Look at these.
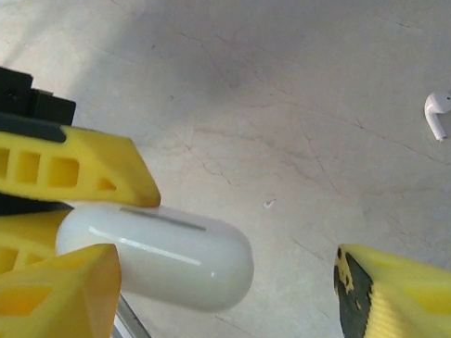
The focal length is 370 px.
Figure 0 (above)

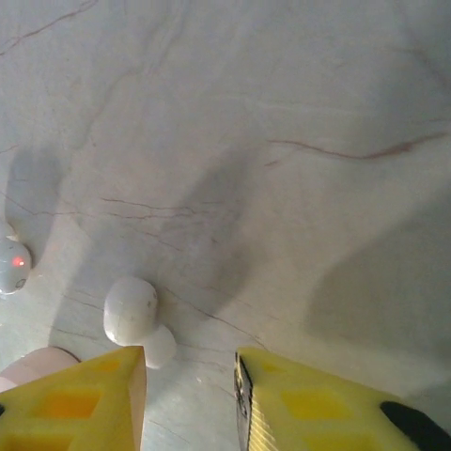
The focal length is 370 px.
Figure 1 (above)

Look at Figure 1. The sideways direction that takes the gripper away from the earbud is right.
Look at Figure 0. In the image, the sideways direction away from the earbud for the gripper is left.
